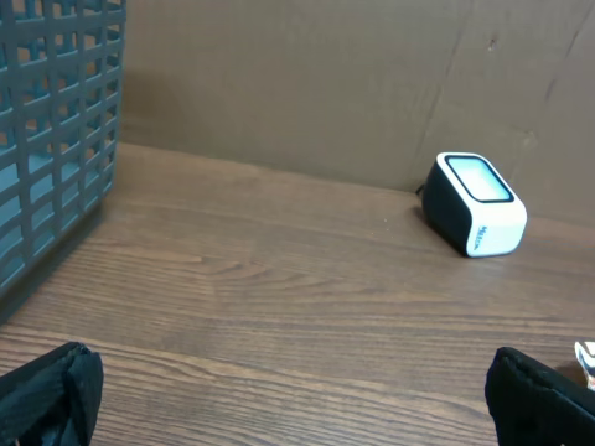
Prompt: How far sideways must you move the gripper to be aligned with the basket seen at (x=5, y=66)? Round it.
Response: Left by 15 cm

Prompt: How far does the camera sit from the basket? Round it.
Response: 22 cm

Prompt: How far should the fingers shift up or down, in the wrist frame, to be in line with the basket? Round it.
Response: Up by 5 cm

